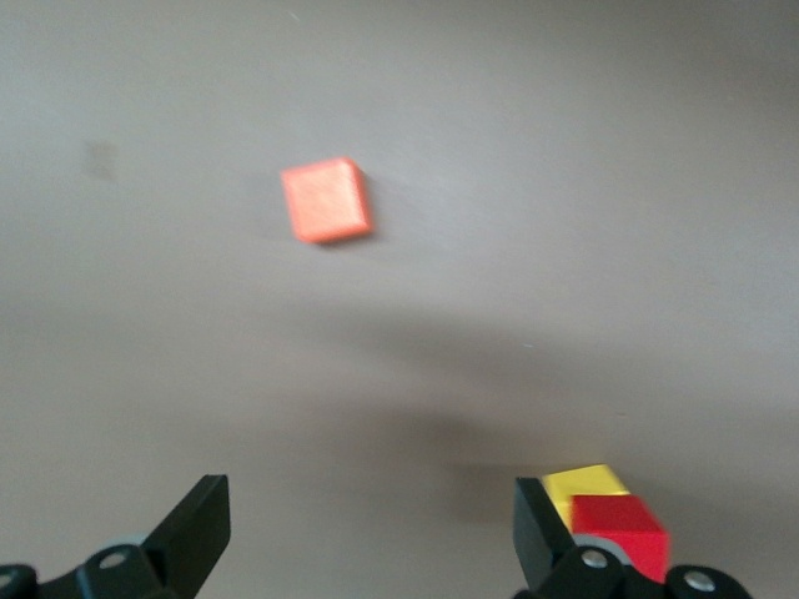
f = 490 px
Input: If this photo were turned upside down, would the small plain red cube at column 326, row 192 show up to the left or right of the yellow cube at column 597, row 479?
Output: right
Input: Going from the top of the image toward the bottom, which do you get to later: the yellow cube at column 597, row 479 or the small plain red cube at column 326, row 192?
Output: the yellow cube
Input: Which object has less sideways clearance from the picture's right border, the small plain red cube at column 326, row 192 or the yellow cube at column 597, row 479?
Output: the yellow cube
